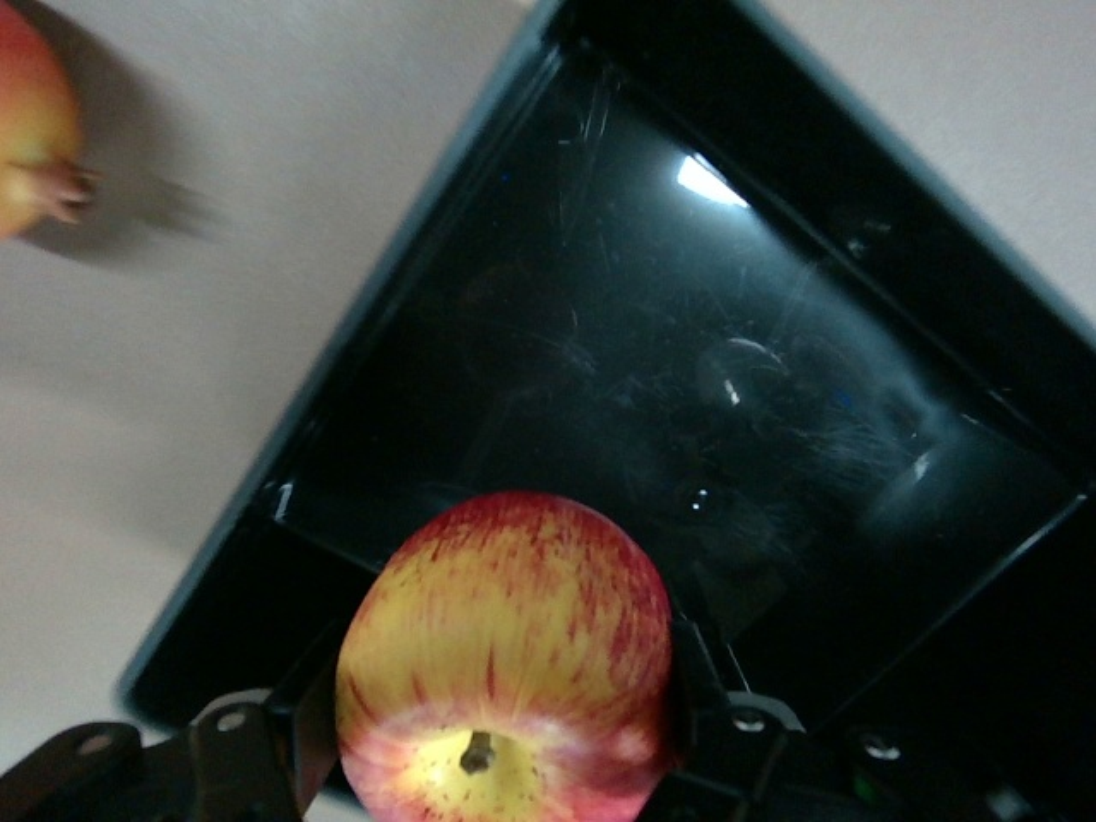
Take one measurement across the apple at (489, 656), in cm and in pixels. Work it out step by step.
Physical span ≈ 6.2 cm
Edges: (339, 656), (672, 656)
Apparent span = 672 - 339 = 333 px
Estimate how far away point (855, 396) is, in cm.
27.3
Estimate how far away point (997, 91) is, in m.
0.230
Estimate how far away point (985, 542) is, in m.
0.309
